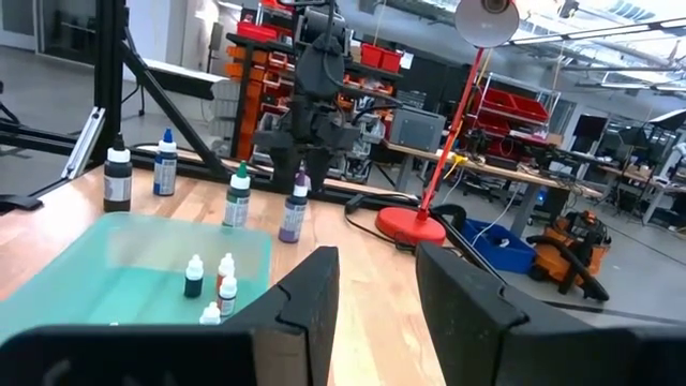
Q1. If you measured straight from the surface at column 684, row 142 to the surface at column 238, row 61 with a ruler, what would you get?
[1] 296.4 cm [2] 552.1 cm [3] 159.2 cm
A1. 2

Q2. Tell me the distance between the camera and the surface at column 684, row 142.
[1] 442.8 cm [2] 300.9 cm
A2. 1

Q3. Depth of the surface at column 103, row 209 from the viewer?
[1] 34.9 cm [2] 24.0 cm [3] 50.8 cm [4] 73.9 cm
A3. 3

